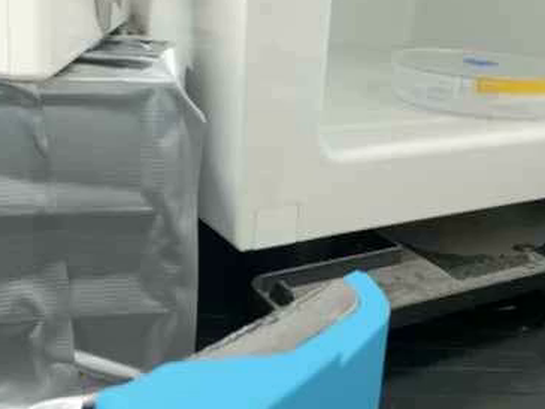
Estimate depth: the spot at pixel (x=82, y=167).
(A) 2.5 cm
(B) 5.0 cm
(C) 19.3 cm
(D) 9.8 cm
C
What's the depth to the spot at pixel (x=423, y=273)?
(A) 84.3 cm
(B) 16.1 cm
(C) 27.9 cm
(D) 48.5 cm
C
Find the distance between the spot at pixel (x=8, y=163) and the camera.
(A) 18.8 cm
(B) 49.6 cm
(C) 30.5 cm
A
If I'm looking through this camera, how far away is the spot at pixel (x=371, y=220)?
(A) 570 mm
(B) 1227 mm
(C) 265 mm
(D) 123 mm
C
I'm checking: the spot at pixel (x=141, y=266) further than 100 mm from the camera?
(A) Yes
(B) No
A
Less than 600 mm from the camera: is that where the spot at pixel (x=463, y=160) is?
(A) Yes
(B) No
A
